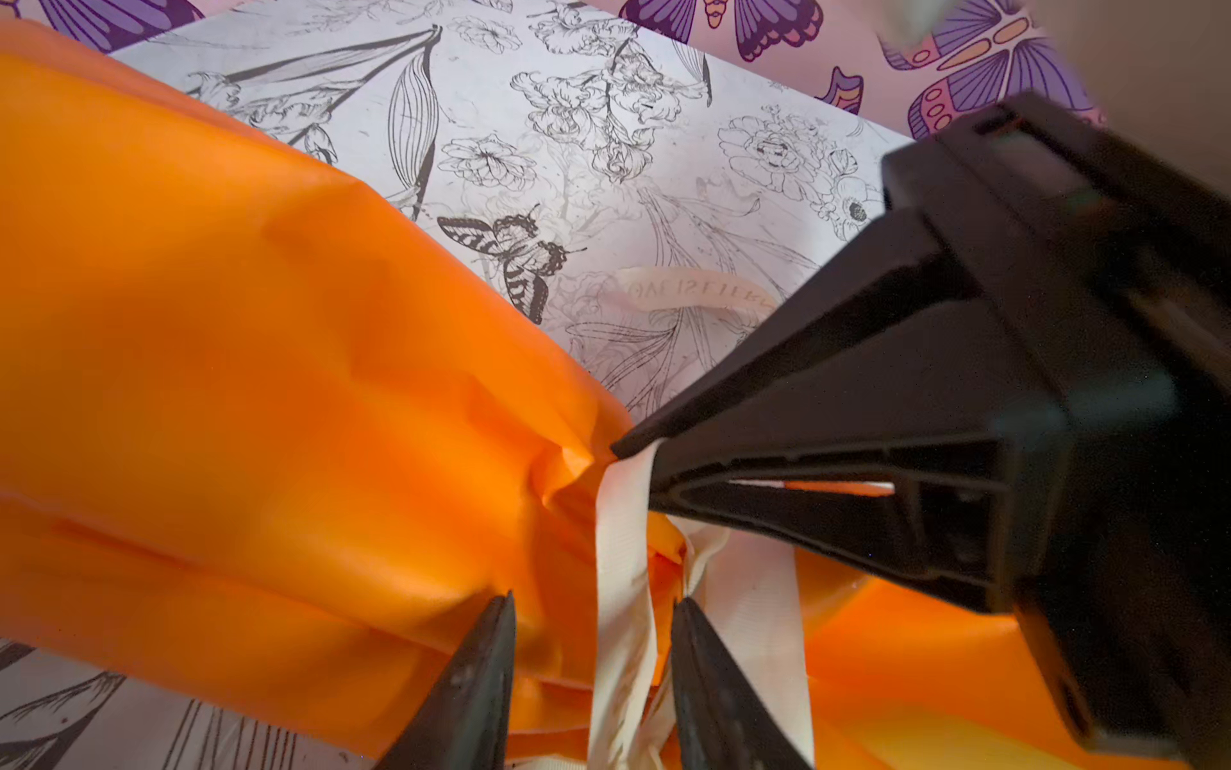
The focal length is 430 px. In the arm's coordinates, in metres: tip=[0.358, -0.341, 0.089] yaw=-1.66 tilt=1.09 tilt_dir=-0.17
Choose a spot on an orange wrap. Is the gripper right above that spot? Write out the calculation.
Orange wrap: pixel (254, 563)
Where the gripper would land: (582, 630)
Gap right in the picture ≈ -0.068 m
Gap up in the picture ≈ 0.009 m
Picture right, in the arm's axes = (cos(yaw), sin(yaw)) = (cos(-1.66), sin(-1.66)) = (-0.089, -0.996)
Picture up, in the arm's axes = (-sin(yaw), cos(yaw)) = (0.996, -0.089)
Move = gap right × picture right + gap up × picture up = -0.068 × (-0.089, -0.996) + 0.009 × (0.996, -0.089) = (0.015, 0.067) m
Target = tip + move = (0.358, -0.341) + (0.015, 0.067) = (0.373, -0.274) m
Length of the move = √(0.015² + 0.067²) = 0.069 m
Lined up (within 0.02 m)? 0.069 ≥ 0.02, so no
